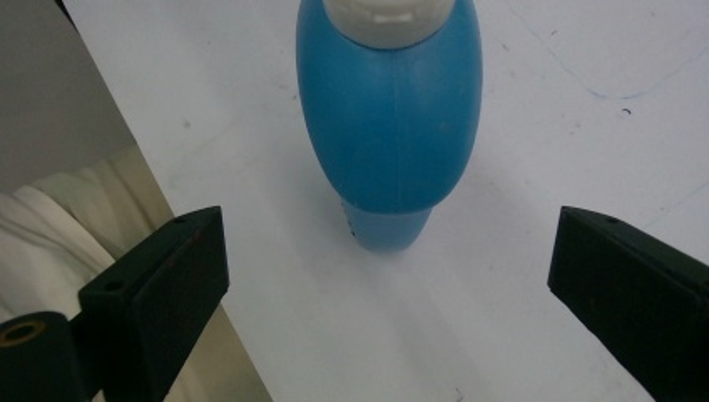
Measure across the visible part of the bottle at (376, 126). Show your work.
Actual span ≈ 4.7 cm
Edge pixels: (306, 126), (477, 126)
Span in the image = 477 - 306 = 171 px
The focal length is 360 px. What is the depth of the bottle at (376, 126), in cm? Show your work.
Depth = focal length · actual span / span in the image = 360 · 4.7 / 171 = 9.9 cm
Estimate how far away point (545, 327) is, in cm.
23.1
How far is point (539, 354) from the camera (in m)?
0.228
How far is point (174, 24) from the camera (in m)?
0.302
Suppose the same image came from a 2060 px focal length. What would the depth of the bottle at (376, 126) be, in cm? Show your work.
Depth = focal length · actual span / span in the image = 2060 · 4.7 / 171 = 56.6 cm
